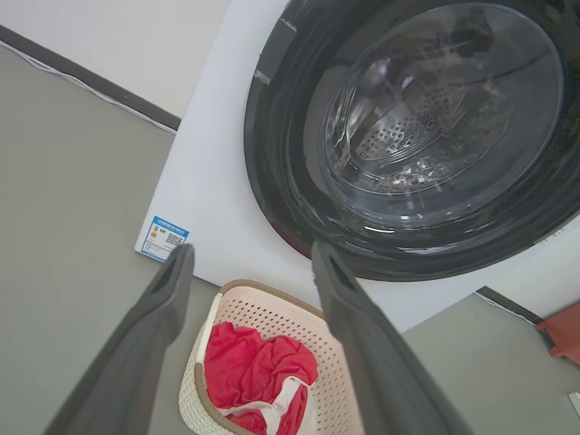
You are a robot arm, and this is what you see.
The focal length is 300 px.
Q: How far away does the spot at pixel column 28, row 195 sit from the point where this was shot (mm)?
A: It's 504 mm away.
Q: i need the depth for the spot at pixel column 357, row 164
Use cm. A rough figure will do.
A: It's about 47 cm away.
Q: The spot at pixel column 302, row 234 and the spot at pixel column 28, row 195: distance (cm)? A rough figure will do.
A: 53 cm
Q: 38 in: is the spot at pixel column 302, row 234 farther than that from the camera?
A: no
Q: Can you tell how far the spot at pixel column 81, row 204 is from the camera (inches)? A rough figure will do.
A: Depth: 22 in.
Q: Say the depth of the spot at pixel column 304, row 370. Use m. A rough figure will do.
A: Roughly 0.51 m.
